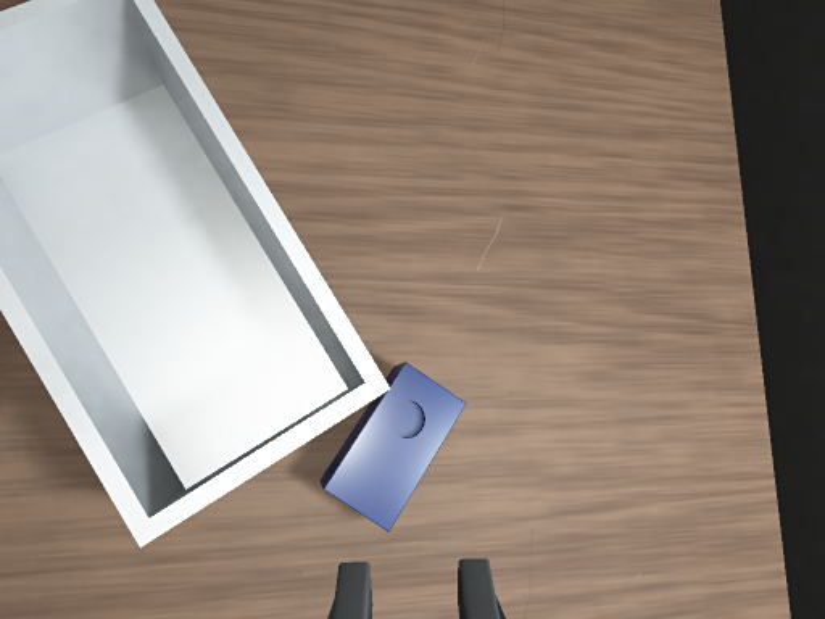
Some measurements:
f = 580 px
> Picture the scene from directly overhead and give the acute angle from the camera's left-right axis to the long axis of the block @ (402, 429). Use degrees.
57°
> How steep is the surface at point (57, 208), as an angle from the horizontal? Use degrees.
0°
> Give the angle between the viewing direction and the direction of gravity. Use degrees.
15°
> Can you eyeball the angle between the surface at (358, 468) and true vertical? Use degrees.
90°
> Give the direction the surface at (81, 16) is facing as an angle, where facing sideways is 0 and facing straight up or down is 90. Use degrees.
0°
